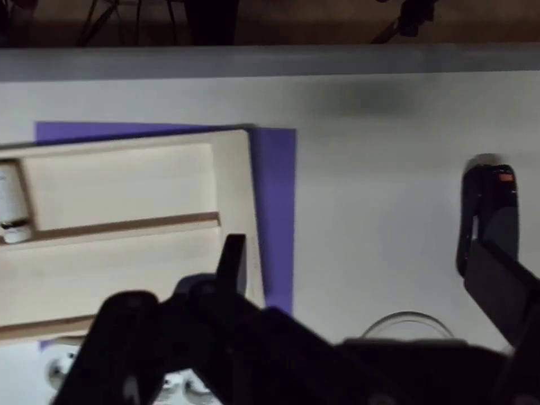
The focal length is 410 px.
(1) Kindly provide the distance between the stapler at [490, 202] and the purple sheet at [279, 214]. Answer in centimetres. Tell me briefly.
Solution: Looks like 22.5 centimetres.
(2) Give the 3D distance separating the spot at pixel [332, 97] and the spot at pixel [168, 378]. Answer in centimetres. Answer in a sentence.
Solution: They're about 35.2 centimetres apart.
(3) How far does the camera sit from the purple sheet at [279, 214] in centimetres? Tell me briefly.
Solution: Maybe 45.0 centimetres.
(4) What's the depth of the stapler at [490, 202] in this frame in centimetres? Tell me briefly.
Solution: About 43.3 centimetres.
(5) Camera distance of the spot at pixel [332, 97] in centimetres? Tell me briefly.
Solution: 44.8 centimetres or so.
